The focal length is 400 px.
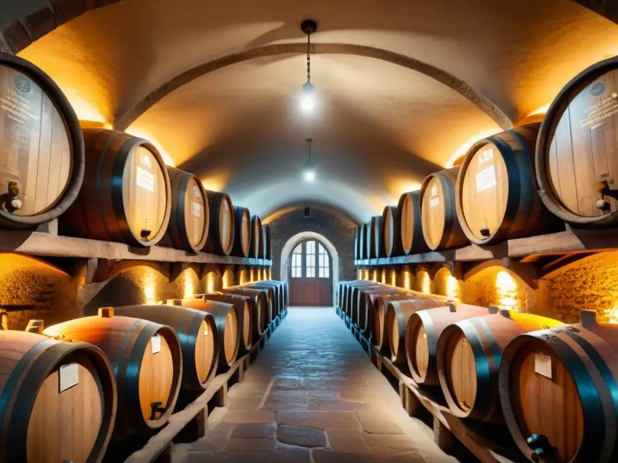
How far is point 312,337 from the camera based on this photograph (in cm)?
837

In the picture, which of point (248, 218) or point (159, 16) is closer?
point (159, 16)

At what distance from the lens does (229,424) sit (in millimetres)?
3545

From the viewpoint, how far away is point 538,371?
1.91 m

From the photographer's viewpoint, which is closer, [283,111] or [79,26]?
[79,26]

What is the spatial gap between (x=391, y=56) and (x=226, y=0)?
1.76 m

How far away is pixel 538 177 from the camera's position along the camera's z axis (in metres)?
2.18

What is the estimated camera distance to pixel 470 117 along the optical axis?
4508 millimetres

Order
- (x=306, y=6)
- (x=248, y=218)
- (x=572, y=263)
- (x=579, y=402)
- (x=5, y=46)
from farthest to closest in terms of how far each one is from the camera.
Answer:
(x=248, y=218), (x=306, y=6), (x=572, y=263), (x=5, y=46), (x=579, y=402)

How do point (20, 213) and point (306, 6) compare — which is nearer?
point (20, 213)

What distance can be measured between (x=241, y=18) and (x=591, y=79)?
2.66m

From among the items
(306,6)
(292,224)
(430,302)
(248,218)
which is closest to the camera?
(306,6)

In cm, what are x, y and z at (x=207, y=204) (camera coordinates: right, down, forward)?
(-119, -32, 470)

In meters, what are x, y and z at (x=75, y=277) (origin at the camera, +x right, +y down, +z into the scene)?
(-1.54, 0.30, 2.64)

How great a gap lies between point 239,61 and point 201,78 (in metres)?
0.44

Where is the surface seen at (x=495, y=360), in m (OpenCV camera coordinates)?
(1.11, 0.77, 2.38)

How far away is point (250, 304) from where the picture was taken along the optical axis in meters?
5.59

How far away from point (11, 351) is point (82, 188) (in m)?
1.31

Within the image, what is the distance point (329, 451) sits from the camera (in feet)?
9.89

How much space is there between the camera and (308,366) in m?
5.84

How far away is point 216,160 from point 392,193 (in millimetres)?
3689

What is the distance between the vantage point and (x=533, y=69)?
3281mm

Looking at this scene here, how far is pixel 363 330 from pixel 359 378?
1795 mm
